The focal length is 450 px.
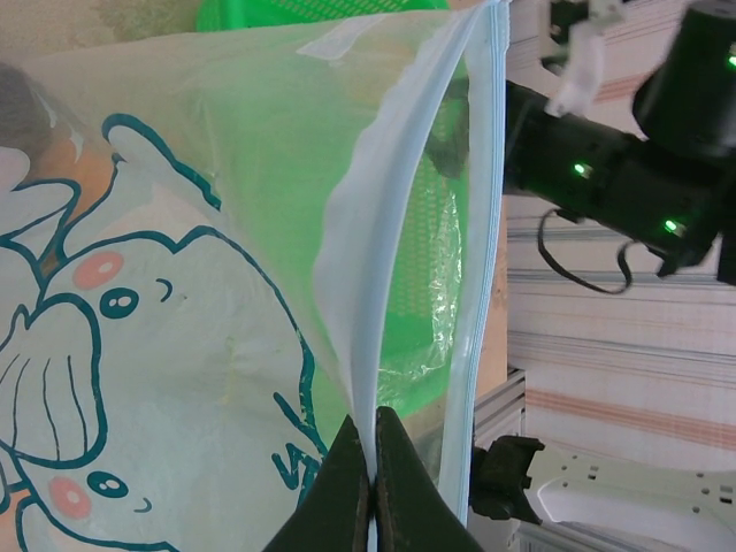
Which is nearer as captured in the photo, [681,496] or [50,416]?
[50,416]

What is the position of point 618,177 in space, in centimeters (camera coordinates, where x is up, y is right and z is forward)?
(5.5, 14.7, 25.6)

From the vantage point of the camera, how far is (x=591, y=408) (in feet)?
2.486

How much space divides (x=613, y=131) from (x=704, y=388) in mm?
582

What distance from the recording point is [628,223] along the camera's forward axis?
0.851 ft

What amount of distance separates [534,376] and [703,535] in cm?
42.3

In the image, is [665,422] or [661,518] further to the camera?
[665,422]

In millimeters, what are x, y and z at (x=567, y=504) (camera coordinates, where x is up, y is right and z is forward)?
(-239, 211, 459)

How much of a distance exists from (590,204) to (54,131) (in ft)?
1.067

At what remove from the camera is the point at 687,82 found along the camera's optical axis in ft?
0.699

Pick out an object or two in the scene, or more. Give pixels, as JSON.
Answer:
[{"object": "zipper", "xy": [385, 219]}]

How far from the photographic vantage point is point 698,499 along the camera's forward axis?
40.7cm

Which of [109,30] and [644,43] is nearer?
[109,30]

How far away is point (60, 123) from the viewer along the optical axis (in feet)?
0.866

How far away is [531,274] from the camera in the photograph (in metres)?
0.806

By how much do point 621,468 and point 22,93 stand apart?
23.21 inches

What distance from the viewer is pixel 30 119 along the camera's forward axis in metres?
0.256

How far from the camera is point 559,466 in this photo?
48.5 cm
